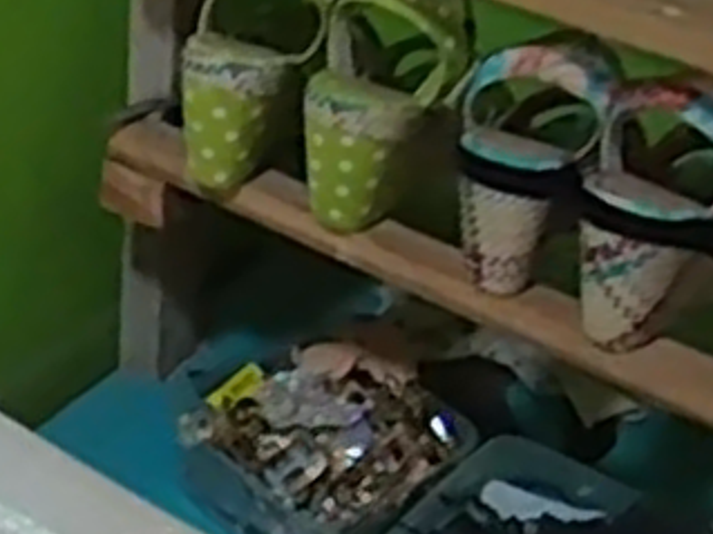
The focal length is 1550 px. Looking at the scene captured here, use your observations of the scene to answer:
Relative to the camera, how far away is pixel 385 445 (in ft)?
3.31

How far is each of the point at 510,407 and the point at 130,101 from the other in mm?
378

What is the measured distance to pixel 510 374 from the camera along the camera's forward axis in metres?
1.18

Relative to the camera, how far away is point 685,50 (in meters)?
0.75

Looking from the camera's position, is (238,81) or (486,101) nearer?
(238,81)

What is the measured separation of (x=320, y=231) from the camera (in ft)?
2.96

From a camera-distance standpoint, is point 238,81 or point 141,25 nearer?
point 238,81

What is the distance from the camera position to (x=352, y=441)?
3.316 feet

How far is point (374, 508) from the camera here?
0.98m

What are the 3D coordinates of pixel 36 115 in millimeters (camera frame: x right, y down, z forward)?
(-207, -98, 988)

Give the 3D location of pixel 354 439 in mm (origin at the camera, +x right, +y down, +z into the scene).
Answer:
(-2, 111, 1012)

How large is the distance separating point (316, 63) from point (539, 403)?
37.9 centimetres

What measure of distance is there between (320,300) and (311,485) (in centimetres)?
30.0

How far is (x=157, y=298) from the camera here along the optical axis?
110.3cm

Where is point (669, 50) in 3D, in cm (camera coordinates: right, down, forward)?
(14.9, -10.4, 75.5)

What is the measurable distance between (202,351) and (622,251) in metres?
0.47

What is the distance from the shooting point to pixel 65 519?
0.83m

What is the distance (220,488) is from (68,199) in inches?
8.78

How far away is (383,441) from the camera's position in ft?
3.32

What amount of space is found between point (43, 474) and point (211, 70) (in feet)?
0.80
